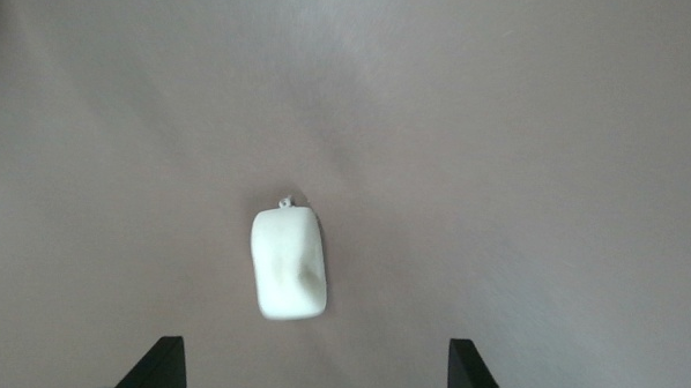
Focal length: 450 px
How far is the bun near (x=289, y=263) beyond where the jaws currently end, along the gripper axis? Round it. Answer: 8 cm
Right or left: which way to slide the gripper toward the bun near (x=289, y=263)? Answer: left
